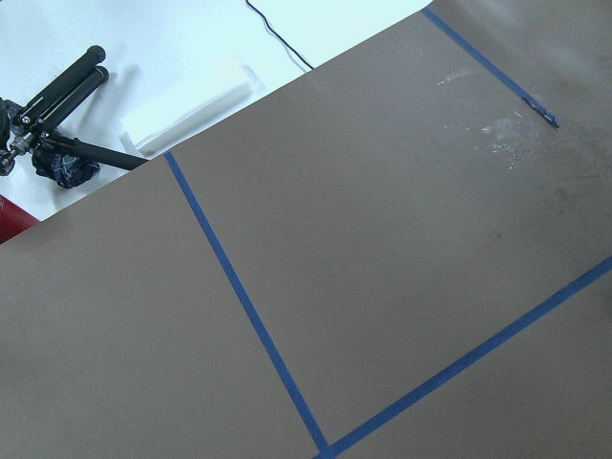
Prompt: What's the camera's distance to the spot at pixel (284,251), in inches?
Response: 19.2

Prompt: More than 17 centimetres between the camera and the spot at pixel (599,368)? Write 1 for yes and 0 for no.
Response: 1

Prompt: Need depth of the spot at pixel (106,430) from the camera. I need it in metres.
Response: 0.434

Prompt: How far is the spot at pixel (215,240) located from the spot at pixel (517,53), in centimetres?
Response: 44.1

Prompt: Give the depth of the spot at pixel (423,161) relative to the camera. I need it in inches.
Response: 20.2

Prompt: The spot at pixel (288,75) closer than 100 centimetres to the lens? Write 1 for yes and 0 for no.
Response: 1

